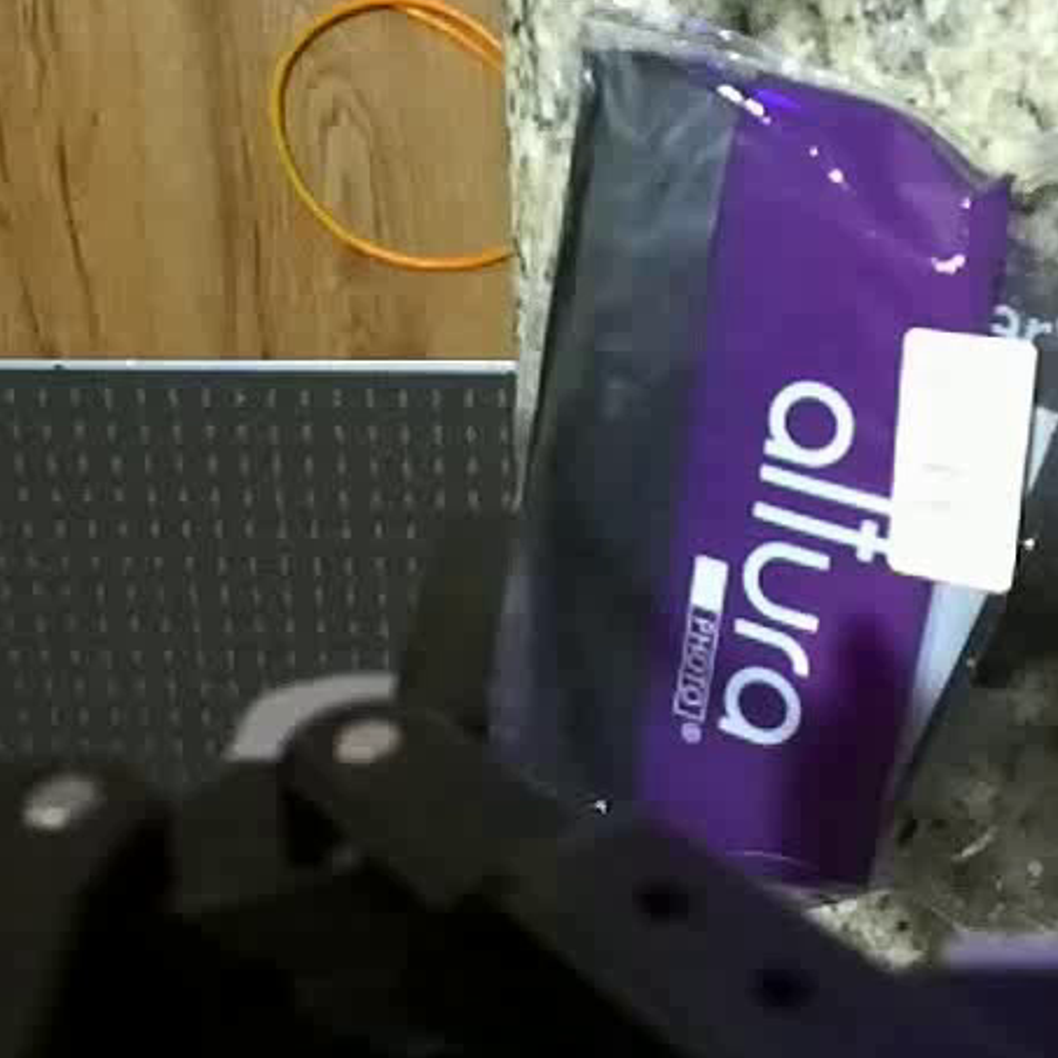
For the white sticker, is its width over 11 mm?
Answer: Yes.
How long is the white sticker? [millimetres] No need to be exact.
Answer: 51 mm.
dist the purple plastic bag at [836, 502] to the white sticker at [965, 462]? [millimetres] No need to be exact.
Answer: 28 mm.
What is the distance between the camera and the purple plastic bag? [millimetres] No need to be exact.
Answer: 351 mm.
